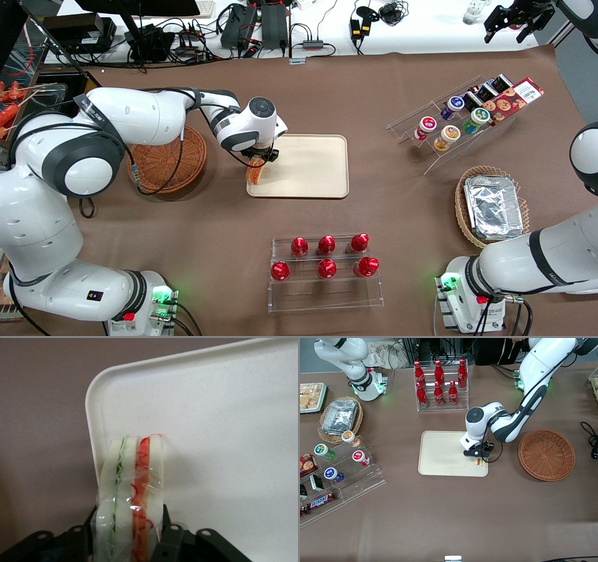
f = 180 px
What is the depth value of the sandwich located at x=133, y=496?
Close to 12.8 cm.

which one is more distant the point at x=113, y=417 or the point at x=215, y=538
The point at x=113, y=417, by depth.

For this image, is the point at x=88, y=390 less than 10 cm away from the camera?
No

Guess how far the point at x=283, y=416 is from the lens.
15.8 cm.

